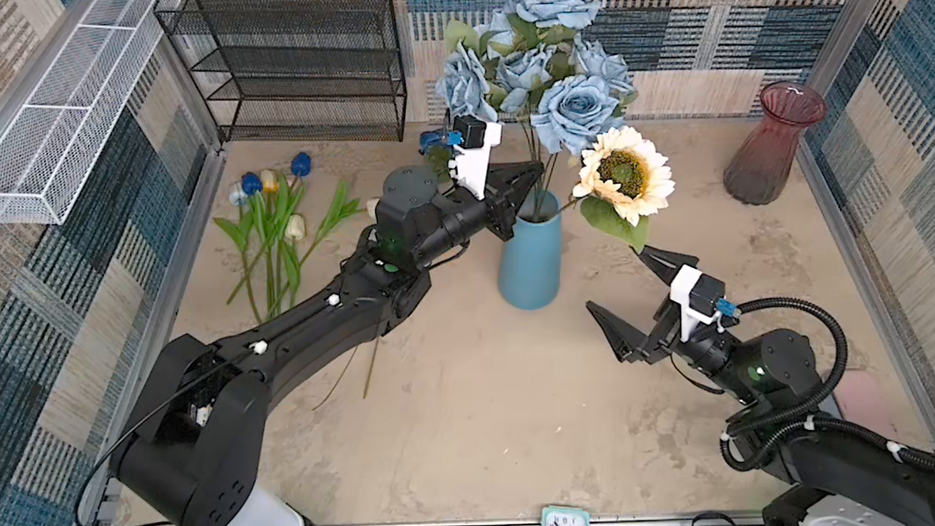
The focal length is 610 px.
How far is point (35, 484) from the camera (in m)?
0.762
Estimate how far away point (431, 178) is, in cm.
64.0
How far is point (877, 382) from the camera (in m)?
0.891
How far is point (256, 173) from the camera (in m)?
1.114
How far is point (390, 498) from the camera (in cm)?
80.2
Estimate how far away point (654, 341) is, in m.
0.670
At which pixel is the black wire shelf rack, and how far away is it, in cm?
(276, 50), 112.1 cm
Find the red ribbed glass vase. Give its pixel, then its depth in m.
(759, 174), 1.069 m
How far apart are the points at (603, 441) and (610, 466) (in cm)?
3.5
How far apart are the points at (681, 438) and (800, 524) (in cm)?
21.7
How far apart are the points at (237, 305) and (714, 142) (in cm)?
93.9
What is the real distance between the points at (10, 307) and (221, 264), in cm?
33.1
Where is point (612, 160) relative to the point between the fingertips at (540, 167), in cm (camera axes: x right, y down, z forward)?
5.8, -0.2, -15.6
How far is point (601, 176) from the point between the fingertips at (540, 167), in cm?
16.9
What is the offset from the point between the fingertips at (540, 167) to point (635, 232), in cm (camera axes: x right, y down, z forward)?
8.5, 7.2, -14.2
